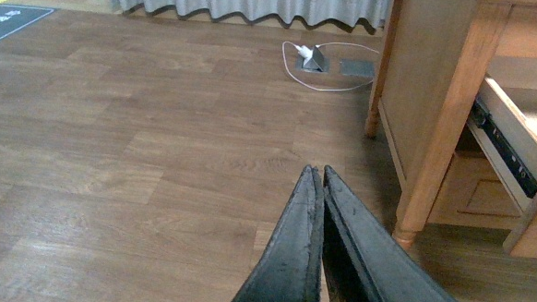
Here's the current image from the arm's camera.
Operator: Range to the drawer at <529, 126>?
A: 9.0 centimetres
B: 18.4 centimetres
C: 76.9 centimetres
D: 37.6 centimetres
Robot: D
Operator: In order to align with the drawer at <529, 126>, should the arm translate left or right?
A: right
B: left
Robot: A
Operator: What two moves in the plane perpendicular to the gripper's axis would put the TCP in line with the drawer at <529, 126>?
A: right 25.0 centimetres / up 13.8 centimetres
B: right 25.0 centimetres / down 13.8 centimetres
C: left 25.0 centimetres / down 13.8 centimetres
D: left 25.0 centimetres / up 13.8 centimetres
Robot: B
